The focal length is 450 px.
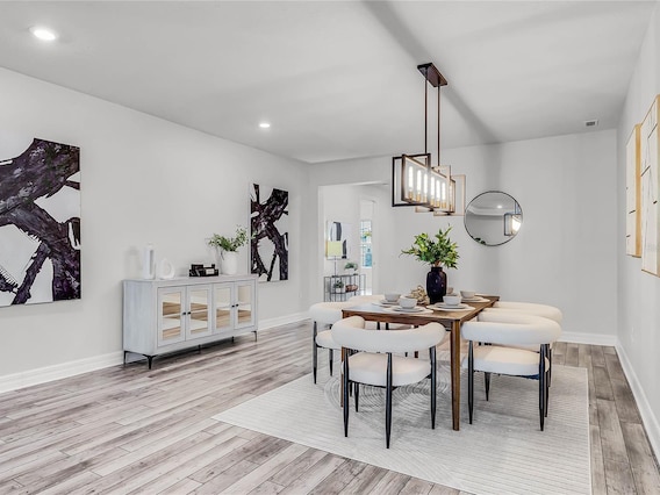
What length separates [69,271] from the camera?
3907mm

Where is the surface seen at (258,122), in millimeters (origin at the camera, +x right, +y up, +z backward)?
(-802, 1397, -4989)

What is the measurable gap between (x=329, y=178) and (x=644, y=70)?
465cm

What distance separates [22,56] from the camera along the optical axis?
327cm

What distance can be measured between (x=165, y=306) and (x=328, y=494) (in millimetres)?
2819

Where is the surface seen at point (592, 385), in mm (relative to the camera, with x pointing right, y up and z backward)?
(2193, -1155, -3829)

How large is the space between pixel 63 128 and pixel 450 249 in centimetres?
353

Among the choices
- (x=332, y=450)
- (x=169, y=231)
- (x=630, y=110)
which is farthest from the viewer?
(x=169, y=231)

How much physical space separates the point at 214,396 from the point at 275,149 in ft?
12.5

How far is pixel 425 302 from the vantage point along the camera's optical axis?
3.61 metres

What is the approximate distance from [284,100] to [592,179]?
12.7 feet

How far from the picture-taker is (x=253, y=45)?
10.2 ft

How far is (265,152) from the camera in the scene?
645 cm

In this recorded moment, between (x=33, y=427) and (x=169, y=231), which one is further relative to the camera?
(x=169, y=231)

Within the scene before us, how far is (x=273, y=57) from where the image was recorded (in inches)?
130

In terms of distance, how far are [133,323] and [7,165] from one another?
5.75 ft

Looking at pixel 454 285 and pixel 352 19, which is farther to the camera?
pixel 454 285

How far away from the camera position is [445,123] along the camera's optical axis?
16.6 ft

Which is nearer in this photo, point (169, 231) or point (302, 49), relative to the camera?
point (302, 49)

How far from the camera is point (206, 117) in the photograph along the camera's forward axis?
480 centimetres

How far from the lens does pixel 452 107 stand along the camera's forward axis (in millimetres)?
4498

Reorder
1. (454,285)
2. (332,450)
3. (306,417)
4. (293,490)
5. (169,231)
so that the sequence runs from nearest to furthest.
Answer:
1. (293,490)
2. (332,450)
3. (306,417)
4. (169,231)
5. (454,285)

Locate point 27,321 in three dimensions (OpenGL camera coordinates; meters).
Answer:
(-2.52, -0.61, -3.65)
